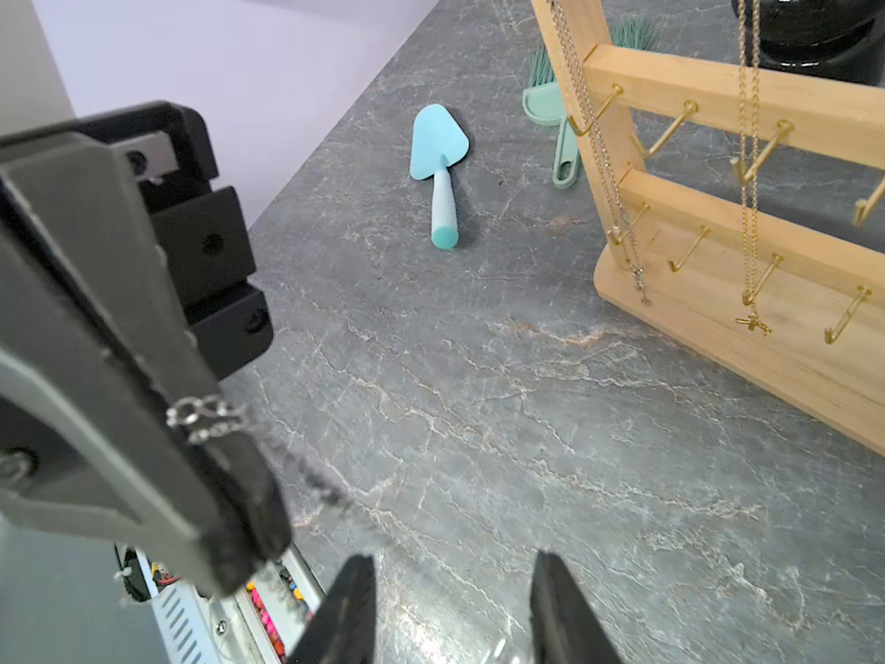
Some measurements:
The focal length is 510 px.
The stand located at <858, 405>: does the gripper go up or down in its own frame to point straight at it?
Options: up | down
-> down
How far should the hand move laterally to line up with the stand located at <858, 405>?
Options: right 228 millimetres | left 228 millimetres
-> right 228 millimetres
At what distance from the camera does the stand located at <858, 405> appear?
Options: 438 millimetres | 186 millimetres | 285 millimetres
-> 285 millimetres
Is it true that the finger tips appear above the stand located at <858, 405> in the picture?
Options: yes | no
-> no
